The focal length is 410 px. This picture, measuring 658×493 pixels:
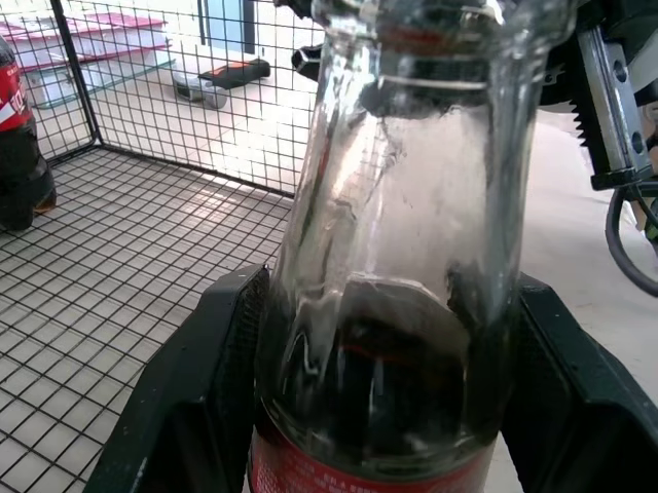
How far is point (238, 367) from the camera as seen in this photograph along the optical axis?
6.7 centimetres

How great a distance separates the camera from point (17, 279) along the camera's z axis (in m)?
0.235

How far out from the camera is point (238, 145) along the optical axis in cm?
39.4

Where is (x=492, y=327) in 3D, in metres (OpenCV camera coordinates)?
(0.026, 0.013, 0.065)

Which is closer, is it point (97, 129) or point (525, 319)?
point (525, 319)

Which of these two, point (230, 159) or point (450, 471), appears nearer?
point (450, 471)

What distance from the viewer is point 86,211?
295mm

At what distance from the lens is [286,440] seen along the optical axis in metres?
0.065

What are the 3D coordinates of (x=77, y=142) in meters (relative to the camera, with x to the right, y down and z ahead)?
(-0.237, -0.099, 0.376)

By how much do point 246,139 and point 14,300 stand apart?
0.249 meters

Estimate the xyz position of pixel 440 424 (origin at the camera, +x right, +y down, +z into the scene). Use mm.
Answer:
(17, 27, 62)

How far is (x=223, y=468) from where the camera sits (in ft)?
0.209

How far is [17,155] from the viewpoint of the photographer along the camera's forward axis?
0.246 m

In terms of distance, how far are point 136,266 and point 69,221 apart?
7.8 cm

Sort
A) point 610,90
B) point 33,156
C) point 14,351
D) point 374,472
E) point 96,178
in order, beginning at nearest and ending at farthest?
1. point 374,472
2. point 610,90
3. point 14,351
4. point 33,156
5. point 96,178

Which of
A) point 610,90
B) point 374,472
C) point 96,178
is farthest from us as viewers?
point 96,178

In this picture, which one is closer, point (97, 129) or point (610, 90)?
point (610, 90)

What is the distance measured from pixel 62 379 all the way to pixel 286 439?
0.572 ft

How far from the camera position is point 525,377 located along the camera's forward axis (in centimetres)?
6.9

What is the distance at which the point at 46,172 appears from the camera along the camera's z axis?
27.2 centimetres

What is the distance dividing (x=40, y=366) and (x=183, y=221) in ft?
0.433

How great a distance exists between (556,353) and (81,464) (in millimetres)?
180

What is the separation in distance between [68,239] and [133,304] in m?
0.084
